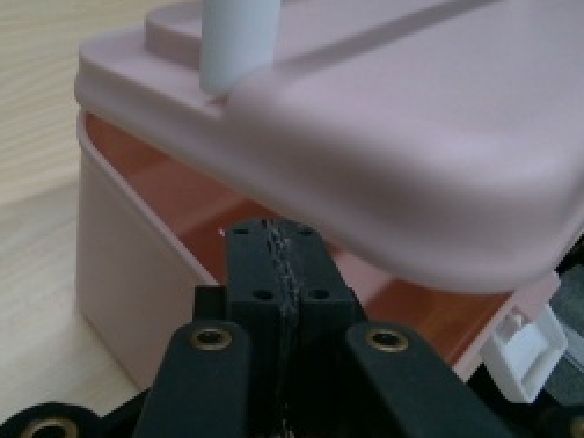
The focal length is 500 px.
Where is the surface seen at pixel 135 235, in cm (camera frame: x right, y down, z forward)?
(-5.6, 0.6, 17.4)

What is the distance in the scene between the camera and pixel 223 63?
0.421 feet

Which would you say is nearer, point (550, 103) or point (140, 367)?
point (550, 103)

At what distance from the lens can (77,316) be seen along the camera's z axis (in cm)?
25.4

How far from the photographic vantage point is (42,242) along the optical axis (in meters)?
0.273

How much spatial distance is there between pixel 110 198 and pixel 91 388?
0.370 ft

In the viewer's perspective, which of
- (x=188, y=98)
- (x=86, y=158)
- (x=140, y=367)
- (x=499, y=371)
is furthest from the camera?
(x=140, y=367)

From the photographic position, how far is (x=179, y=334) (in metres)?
0.072

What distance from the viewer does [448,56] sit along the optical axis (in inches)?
5.91

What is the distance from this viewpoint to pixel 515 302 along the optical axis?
192 mm

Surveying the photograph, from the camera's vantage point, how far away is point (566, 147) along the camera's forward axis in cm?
11.4

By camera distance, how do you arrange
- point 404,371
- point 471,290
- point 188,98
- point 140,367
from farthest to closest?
1. point 140,367
2. point 188,98
3. point 471,290
4. point 404,371

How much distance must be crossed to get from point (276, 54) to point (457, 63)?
0.169 feet

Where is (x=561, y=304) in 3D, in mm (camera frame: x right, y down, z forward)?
(713, 231, 1442)

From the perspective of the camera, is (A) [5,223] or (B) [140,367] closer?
(B) [140,367]

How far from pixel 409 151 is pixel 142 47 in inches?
3.98

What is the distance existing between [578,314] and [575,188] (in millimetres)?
1517

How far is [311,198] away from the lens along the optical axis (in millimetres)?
102

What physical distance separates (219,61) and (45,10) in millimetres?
367

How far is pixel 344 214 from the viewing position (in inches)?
4.18

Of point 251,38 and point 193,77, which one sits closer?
point 251,38

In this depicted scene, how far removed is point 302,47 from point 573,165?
2.79 inches

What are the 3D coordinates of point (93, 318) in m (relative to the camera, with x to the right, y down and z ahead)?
(-0.101, 0.051, 0.243)
